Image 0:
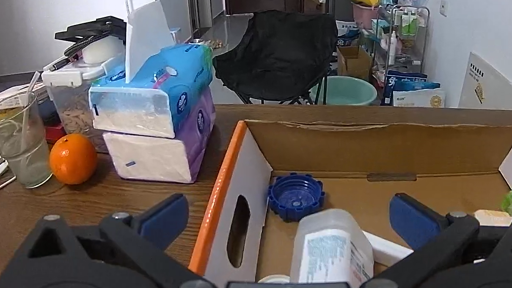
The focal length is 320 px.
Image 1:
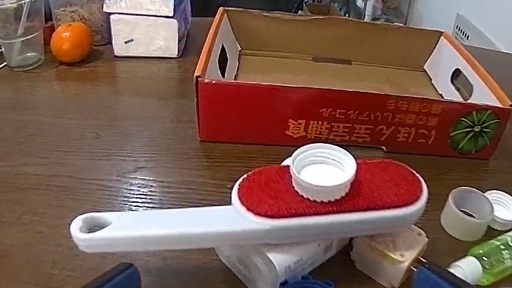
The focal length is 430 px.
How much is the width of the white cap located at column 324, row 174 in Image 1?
0.043 m
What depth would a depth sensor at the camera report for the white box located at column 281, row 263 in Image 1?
0.267 m
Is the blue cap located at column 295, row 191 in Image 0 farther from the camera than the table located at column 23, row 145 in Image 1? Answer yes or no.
no
